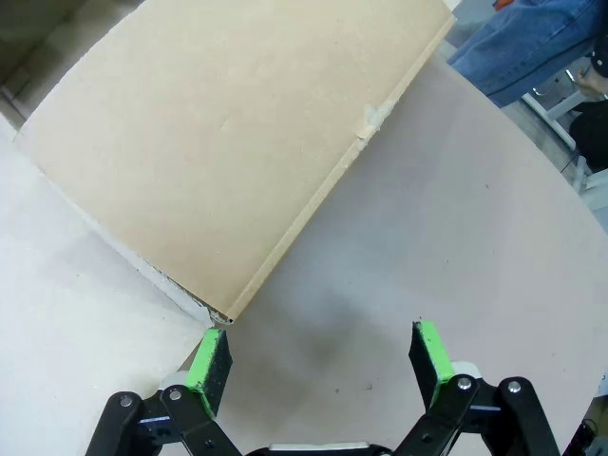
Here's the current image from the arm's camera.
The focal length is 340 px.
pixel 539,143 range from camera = 138cm
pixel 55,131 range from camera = 10cm
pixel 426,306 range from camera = 26cm
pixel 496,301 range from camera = 27cm
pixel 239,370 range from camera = 24cm
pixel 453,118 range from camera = 29cm
